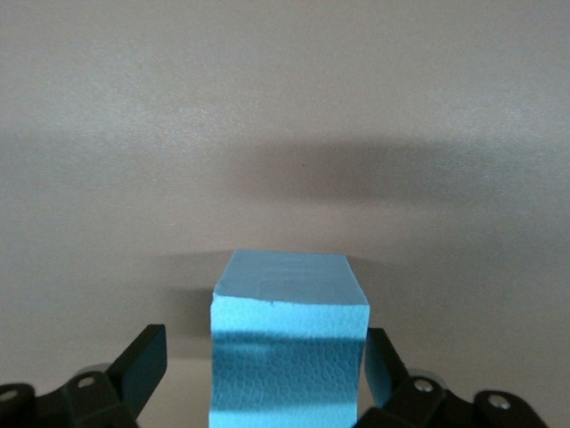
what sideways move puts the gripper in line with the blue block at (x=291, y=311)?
0.5 in right
